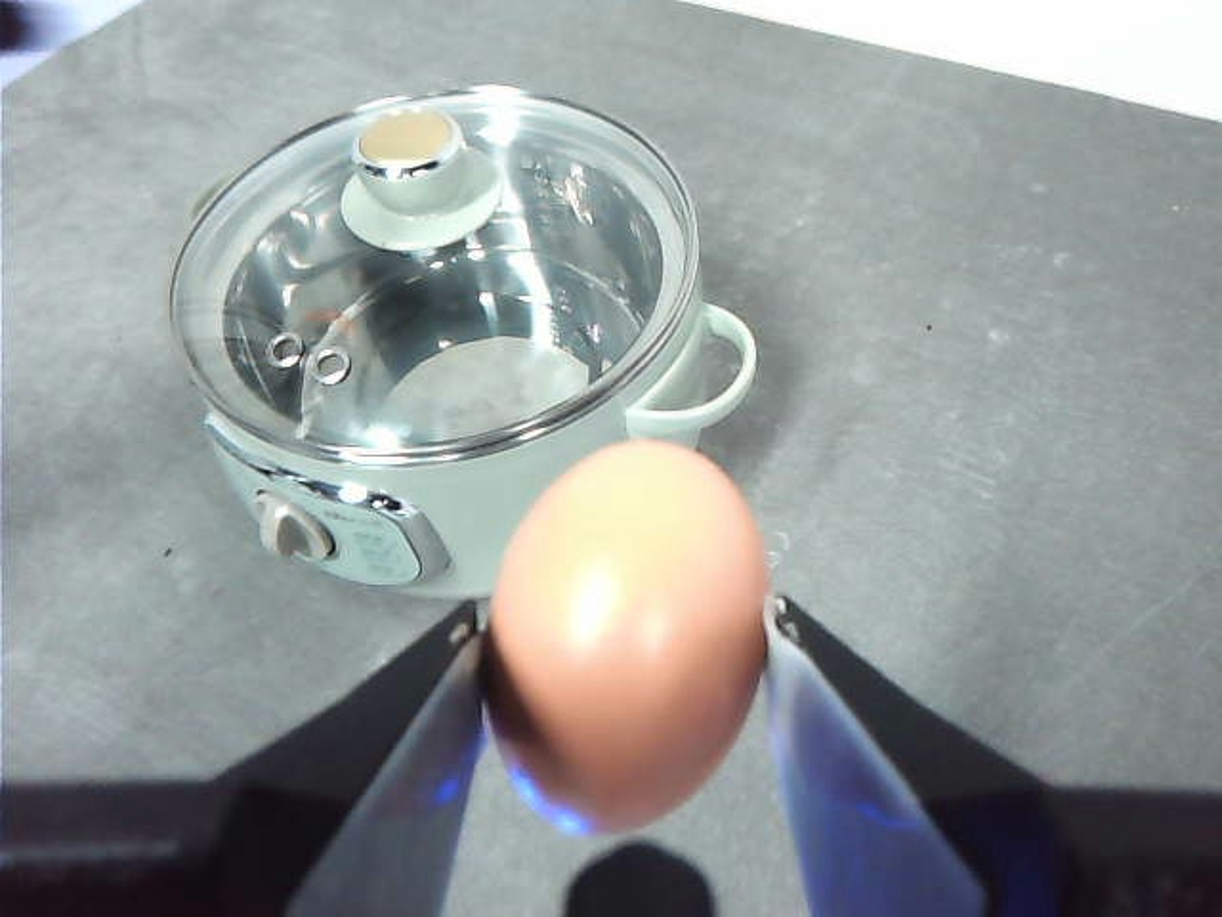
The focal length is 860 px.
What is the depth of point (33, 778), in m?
0.401
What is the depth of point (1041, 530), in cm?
44.8
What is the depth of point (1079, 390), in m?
0.498
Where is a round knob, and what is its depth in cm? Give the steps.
Location: (291, 533)
Opposite edges: (259, 513), (327, 555)
Apparent size = sqrt((327 - 259)**2 + (555 - 513)**2) = 80 px
Physical size ~ 3.3 cm
Depth = focal length * physical size / apparent size = 860 * 3.3 / 80 = 35.5 cm
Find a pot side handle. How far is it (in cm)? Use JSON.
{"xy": [646, 421], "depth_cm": 35.5}
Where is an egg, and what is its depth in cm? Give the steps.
Location: (625, 619)
Opposite edges: (615, 829), (636, 442)
Apparent size = sqrt((636 - 615)**2 + (829 - 442)**2) = 388 px
Physical size ~ 5.4 cm
Depth = focal length * physical size / apparent size = 860 * 5.4 / 388 = 12.0 cm
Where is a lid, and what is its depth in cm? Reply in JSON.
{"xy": [434, 277], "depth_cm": 50.1}
